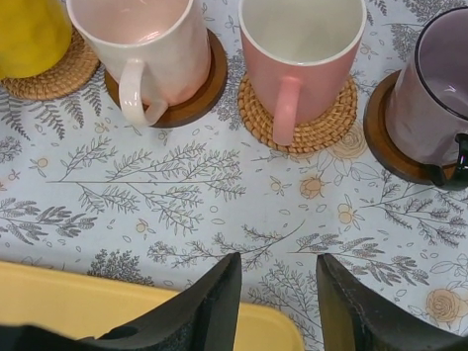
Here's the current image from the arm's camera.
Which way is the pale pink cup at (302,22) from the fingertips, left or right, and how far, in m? 0.017 m to the right
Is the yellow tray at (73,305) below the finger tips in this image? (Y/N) Y
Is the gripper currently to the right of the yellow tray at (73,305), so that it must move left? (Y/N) Y
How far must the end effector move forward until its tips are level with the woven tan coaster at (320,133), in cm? 18.7 cm
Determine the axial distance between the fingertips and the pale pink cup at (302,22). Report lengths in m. 0.225 m
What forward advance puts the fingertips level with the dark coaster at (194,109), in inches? 8.0 in
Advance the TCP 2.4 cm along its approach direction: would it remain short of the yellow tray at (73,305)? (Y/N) Y
